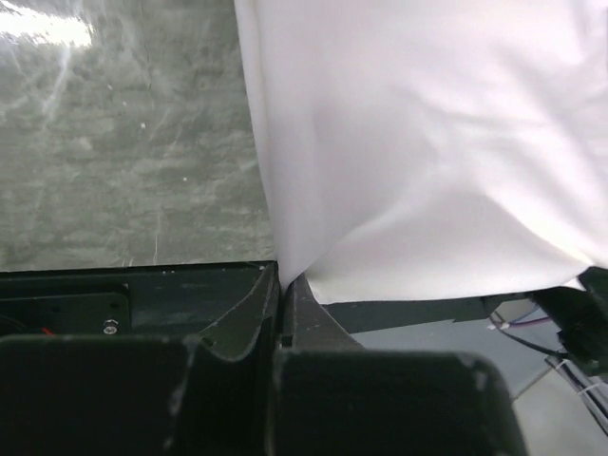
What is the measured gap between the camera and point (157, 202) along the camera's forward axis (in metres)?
0.255

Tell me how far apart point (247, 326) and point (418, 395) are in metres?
0.061

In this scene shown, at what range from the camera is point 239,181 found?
0.264 m

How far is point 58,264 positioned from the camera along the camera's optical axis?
264mm

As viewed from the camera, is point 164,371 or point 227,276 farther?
point 227,276

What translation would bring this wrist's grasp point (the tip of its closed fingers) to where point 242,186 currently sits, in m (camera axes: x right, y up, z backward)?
(-0.037, 0.049, -0.118)

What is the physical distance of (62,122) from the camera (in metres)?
0.204

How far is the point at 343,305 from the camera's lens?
398 millimetres

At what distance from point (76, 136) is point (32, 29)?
0.055 metres

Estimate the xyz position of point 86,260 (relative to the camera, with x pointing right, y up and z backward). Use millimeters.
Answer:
(-157, -22, -269)

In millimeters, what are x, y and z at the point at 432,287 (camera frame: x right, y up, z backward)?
(71, -31, -201)

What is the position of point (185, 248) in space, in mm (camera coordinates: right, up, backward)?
(-91, -14, -289)

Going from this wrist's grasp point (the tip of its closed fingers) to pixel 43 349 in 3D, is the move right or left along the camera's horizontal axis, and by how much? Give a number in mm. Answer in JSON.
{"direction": "left", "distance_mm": 18}

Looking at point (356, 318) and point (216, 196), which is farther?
point (356, 318)

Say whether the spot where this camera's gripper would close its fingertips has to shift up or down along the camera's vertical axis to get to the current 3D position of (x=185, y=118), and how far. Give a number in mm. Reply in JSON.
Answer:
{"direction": "up", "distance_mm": 85}

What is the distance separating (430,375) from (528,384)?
3.395 ft

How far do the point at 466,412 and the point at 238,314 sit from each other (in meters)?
0.071

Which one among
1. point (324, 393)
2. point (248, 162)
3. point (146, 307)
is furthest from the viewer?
point (146, 307)

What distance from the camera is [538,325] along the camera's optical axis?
2.045 feet

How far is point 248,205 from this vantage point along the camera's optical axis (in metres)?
0.280

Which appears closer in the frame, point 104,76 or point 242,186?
point 104,76

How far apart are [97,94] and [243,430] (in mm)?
202

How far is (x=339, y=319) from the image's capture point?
16.31 inches

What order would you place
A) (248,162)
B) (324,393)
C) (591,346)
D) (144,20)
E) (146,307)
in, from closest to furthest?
(324,393)
(144,20)
(248,162)
(146,307)
(591,346)

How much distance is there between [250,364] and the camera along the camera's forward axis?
5.1 cm

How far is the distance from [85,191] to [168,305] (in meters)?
0.128

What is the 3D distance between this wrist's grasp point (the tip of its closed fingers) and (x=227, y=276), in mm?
184
